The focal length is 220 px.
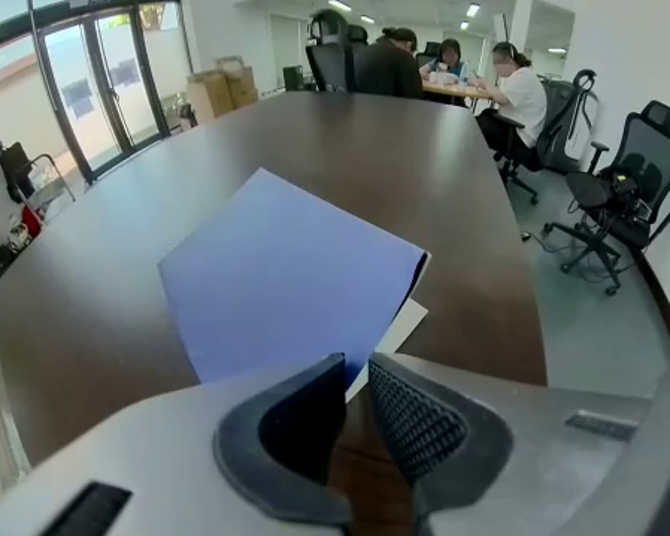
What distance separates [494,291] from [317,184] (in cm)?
25.6

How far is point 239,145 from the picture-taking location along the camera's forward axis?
1.407ft

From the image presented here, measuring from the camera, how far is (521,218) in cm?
143.3

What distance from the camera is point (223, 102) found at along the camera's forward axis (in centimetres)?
326.7

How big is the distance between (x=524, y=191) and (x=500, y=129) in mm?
800

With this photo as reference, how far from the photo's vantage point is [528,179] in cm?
180.4

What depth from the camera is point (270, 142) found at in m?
0.423

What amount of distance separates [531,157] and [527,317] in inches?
75.58

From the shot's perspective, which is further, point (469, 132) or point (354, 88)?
point (354, 88)

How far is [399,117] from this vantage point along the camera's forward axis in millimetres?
532

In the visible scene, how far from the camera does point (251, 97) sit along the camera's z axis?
3.649 metres

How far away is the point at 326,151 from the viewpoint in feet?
1.241

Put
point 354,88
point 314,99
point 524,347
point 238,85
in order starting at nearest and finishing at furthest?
1. point 524,347
2. point 314,99
3. point 354,88
4. point 238,85

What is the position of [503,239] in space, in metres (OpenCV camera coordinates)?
(0.193, -0.030, 0.216)

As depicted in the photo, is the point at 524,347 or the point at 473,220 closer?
the point at 524,347

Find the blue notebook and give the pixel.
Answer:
[281, 272]

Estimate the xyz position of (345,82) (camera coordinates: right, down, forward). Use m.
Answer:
(0.034, -0.991, 0.982)

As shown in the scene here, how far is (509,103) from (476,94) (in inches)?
10.13
